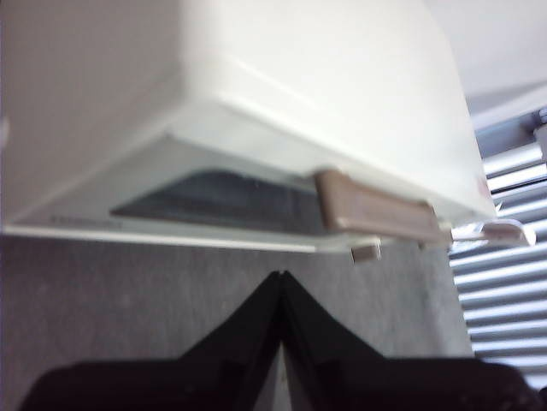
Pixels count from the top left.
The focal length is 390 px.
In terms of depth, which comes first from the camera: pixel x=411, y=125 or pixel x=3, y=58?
pixel x=3, y=58
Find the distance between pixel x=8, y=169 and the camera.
17.6 centimeters
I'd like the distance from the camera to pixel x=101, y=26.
13.9 centimeters
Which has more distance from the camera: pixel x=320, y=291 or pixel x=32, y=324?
pixel x=320, y=291
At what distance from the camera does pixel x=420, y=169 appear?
22.8 centimeters
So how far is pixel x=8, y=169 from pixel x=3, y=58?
6.2 centimeters
